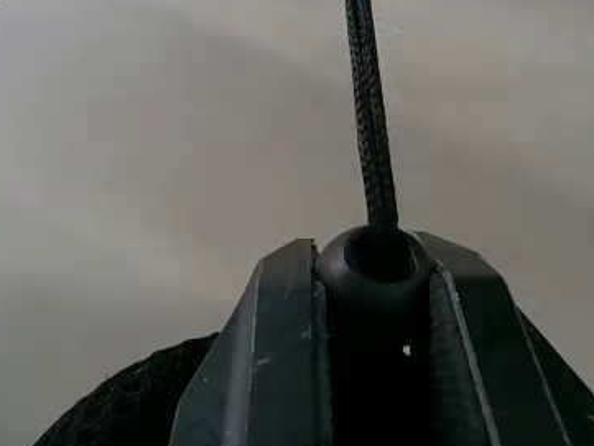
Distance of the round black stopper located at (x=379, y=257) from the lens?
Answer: 8.6 cm
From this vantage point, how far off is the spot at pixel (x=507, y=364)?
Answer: 6.4 cm
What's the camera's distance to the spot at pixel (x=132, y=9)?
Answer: 20.4 cm
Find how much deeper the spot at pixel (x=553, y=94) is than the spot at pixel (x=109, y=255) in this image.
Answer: 4.8 cm
